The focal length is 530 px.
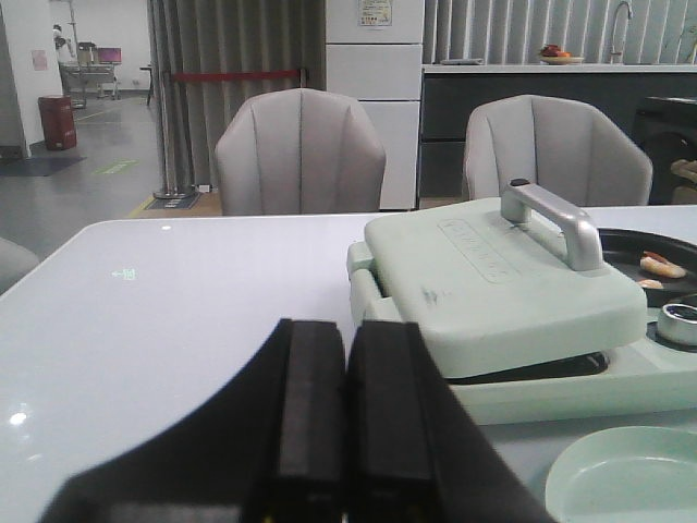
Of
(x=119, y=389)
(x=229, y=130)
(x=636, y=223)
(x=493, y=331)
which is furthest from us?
(x=229, y=130)

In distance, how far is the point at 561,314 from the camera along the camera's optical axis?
0.355m

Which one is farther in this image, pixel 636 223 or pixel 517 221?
pixel 636 223

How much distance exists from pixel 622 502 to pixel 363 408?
1.078 ft

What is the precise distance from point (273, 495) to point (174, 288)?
60.3cm

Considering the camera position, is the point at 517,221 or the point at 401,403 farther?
the point at 517,221

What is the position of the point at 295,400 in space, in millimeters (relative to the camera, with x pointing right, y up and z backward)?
(-9, -27, -87)

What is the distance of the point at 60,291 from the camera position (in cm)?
63.1

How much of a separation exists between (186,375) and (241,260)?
0.881 ft

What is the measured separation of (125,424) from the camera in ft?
1.342

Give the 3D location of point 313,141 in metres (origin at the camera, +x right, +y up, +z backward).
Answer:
(-0.109, 0.289, -1.602)

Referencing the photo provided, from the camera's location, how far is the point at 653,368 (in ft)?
1.237

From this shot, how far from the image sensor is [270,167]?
5.193 feet

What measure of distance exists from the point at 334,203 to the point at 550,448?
49.51 inches

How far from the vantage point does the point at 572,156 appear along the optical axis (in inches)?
54.93

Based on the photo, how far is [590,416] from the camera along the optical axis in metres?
0.399

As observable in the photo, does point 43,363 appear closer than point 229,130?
Yes

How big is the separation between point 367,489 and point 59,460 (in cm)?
38.4

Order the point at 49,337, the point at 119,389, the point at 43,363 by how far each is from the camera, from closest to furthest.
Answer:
the point at 119,389, the point at 43,363, the point at 49,337

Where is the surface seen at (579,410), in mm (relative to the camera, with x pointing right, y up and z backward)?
(161, -121, -375)

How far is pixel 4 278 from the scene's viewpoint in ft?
2.261

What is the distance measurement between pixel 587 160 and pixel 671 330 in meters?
1.085

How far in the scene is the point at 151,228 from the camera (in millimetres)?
856
